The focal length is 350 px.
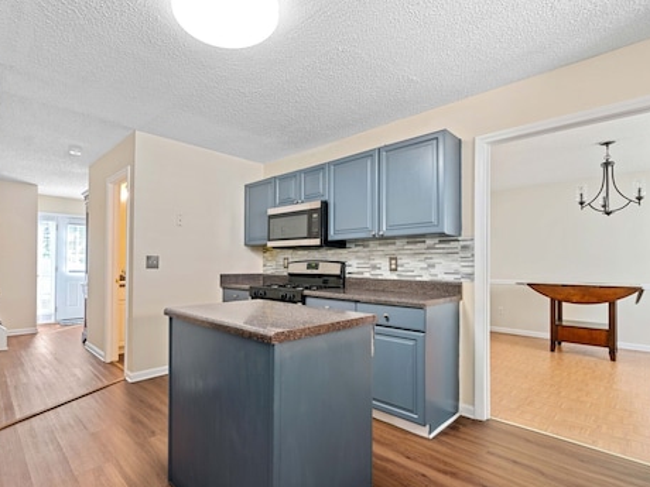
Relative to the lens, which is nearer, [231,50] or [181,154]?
[231,50]

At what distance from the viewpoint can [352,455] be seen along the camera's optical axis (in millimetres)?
1459

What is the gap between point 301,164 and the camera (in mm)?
3989

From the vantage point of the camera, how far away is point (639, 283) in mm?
5080

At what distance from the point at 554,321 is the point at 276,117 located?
14.4 ft

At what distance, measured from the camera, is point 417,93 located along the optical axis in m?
2.68

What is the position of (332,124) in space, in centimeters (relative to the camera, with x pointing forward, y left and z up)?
(320, -4, 106)

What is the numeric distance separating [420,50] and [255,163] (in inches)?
104

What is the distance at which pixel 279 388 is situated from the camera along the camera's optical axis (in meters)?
1.14

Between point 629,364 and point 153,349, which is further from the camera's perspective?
point 629,364

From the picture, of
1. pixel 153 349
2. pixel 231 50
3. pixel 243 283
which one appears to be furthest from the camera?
pixel 243 283

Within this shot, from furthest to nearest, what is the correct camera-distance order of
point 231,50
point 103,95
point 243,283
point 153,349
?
point 243,283 > point 153,349 > point 103,95 > point 231,50

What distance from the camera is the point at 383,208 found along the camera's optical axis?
289 cm

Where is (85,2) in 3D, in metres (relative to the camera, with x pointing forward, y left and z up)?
(1.54, 1.12, 1.12)

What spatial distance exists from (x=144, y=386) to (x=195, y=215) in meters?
1.75

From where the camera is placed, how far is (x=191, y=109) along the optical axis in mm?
2716

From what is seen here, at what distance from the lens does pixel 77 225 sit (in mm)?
6225

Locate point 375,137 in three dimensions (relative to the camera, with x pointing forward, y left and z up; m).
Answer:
(3.31, -0.43, 0.96)

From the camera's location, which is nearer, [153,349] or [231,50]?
[231,50]

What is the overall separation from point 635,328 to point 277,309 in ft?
18.3

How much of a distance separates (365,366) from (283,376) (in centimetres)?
51

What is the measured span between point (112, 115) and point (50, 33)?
42.4 inches

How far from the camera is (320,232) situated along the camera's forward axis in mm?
3260
